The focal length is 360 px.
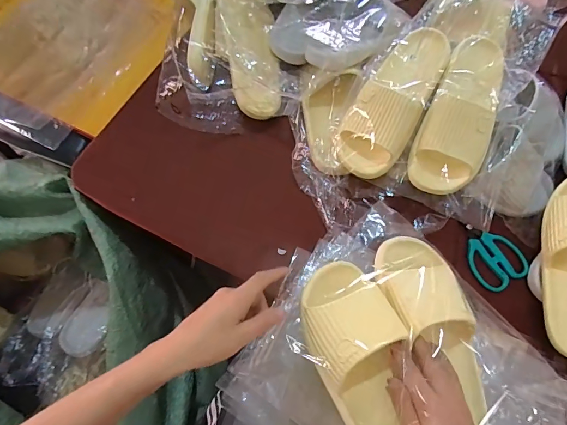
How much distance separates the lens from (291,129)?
61.7 centimetres

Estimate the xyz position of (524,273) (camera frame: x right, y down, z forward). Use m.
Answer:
(0.367, 0.093, 0.527)

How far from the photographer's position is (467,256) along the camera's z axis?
0.547 m

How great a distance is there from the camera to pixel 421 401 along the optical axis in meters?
0.348

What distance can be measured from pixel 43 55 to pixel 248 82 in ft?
1.707

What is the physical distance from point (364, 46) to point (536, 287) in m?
0.450

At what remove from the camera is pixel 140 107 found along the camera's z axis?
2.137ft

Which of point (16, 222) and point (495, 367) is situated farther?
point (16, 222)

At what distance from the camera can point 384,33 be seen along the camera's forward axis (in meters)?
0.633

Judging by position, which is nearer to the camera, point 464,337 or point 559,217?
point 464,337

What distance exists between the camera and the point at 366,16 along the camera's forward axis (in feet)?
1.912

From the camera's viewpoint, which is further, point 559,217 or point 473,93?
point 473,93

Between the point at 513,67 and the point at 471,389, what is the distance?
47.4cm

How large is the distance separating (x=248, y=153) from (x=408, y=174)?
26.7cm

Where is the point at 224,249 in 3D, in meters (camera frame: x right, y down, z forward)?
(-0.092, 0.060, 0.580)

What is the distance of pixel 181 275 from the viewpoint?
828 mm

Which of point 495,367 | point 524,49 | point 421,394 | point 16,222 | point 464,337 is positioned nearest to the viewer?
point 421,394

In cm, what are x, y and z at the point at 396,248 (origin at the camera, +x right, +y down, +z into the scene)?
(14.7, 4.7, 45.9)

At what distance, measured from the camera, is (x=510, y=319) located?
51.1 centimetres

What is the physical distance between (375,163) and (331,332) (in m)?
0.265

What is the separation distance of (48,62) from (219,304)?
74.6 cm

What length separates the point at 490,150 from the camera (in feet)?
1.709

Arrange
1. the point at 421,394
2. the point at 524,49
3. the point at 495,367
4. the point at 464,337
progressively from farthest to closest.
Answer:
1. the point at 524,49
2. the point at 495,367
3. the point at 464,337
4. the point at 421,394
